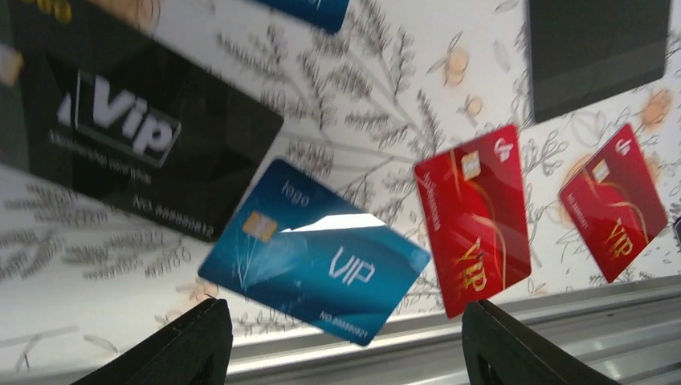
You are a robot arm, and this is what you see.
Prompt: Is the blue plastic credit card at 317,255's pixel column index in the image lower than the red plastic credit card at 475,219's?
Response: yes

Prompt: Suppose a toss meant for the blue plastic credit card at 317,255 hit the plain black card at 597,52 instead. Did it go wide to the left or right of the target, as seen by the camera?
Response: right

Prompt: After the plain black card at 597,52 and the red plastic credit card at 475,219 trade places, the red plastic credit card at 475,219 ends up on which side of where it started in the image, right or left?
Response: right

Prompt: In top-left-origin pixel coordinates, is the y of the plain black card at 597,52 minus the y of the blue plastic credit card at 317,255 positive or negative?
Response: negative

